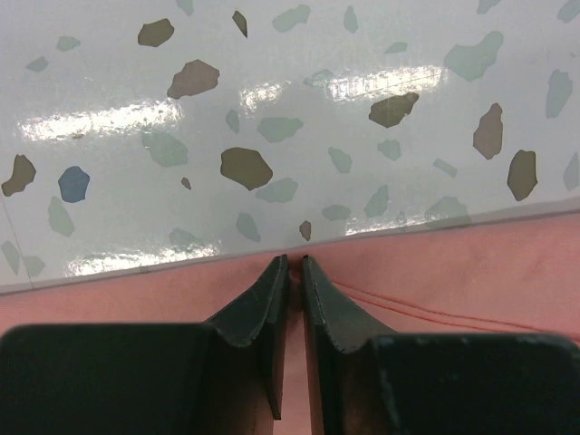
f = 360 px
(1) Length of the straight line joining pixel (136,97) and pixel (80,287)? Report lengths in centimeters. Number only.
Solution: 8.5
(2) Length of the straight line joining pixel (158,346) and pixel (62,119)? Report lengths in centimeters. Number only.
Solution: 14.1
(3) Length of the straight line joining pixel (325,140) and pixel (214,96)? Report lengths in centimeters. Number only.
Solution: 4.6
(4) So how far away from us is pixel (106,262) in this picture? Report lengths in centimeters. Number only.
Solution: 15.3
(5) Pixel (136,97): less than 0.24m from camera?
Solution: Yes
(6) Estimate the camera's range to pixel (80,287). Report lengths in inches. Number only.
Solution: 6.0
